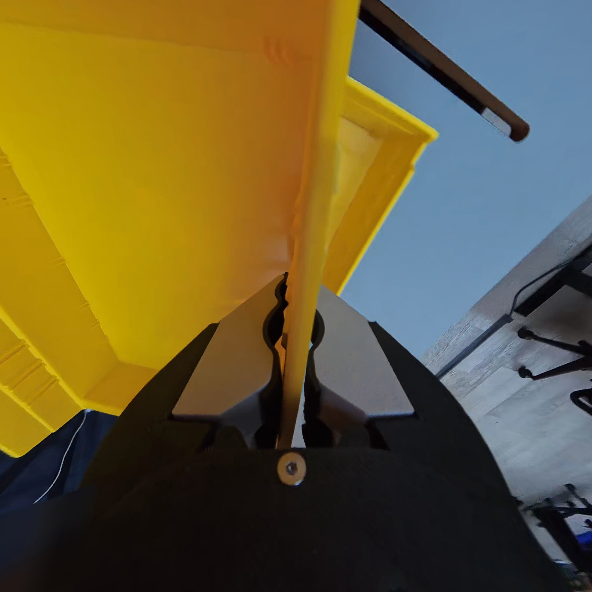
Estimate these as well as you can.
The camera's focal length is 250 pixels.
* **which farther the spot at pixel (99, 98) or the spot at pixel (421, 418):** the spot at pixel (99, 98)
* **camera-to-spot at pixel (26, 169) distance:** 151 mm
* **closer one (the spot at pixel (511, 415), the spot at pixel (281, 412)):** the spot at pixel (281, 412)
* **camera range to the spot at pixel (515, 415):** 1995 mm
